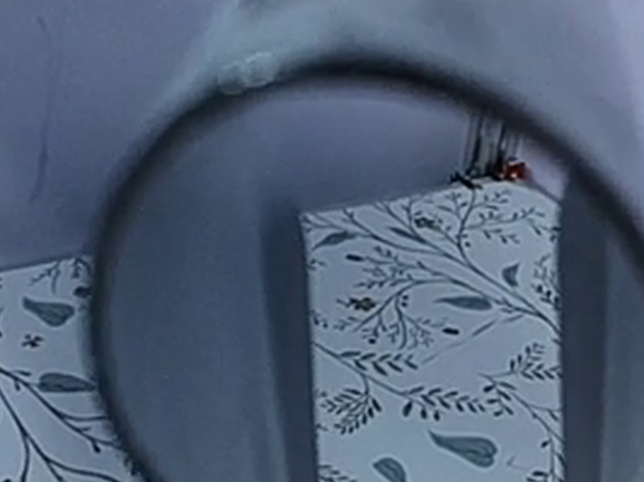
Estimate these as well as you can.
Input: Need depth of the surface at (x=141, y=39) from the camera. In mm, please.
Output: 500 mm
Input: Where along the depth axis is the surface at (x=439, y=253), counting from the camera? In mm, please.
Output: 505 mm
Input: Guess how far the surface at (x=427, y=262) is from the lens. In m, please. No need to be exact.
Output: 0.50 m
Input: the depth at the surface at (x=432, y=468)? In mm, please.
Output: 346 mm
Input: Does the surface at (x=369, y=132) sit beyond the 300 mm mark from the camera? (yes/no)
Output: yes
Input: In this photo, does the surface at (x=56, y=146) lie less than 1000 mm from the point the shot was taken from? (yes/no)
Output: yes
